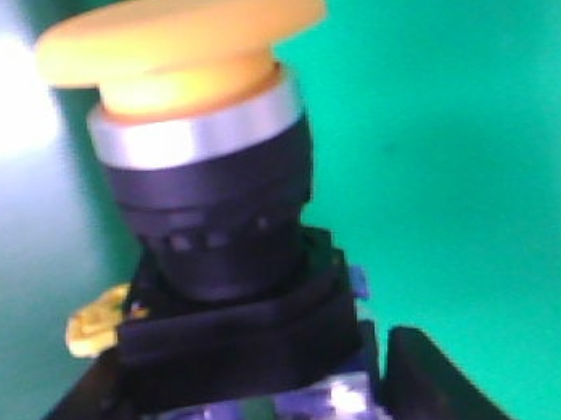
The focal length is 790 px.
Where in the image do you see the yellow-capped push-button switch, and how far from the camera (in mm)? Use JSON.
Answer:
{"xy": [206, 232], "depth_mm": 97}

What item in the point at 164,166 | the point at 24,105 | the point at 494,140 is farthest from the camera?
the point at 494,140

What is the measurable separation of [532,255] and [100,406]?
0.561 ft

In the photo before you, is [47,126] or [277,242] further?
[47,126]

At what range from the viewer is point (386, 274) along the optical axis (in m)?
0.233

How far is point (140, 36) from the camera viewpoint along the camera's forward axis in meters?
0.090

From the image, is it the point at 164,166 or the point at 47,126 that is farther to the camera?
the point at 47,126

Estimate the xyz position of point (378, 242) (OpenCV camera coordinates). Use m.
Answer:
(0.028, 0.009, 0.231)

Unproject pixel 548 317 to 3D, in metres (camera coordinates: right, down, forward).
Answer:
(0.079, 0.032, 0.239)

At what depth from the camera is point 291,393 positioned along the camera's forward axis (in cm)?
10.4

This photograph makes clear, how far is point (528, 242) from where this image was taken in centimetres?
23.3

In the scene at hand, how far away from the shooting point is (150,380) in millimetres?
100

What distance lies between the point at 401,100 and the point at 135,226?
133 mm

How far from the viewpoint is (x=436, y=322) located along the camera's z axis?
23.7 centimetres

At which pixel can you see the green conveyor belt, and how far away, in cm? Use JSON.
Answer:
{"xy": [552, 55], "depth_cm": 21.9}

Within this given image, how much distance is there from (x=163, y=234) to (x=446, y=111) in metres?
0.140

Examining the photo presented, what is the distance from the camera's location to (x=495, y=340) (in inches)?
9.43

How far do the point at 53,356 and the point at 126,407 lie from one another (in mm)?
90

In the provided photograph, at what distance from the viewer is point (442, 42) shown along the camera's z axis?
0.216 metres
